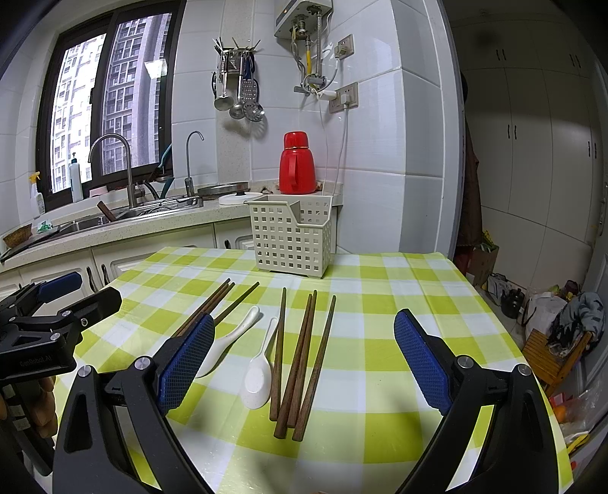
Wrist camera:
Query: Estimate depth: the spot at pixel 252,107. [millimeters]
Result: 871 mm or so.
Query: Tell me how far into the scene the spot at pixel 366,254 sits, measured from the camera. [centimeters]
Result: Roughly 55.6 cm from the viewpoint.
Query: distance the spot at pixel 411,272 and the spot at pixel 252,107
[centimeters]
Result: Best guess: 91.2 cm.
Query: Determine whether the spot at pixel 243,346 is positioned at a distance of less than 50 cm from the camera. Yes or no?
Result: yes
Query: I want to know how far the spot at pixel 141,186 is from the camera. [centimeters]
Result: It's about 92.2 cm away.
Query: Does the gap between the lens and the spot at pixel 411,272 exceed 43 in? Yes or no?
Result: no
